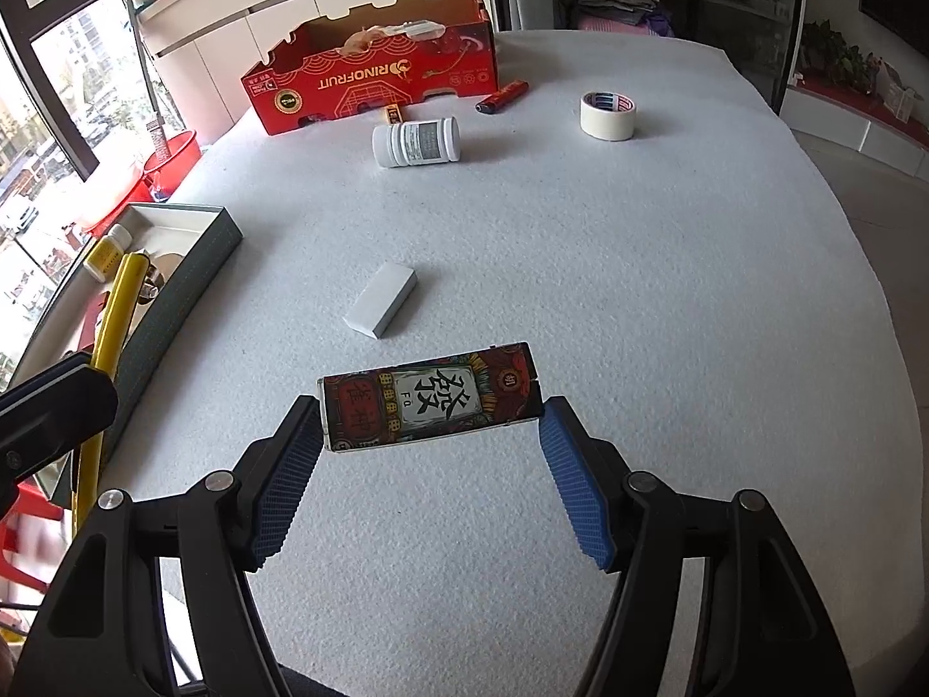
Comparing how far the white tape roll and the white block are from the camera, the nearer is the white block.
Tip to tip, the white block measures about 2.1 inches.
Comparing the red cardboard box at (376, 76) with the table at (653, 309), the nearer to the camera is the table.
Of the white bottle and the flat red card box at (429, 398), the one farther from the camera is the white bottle.
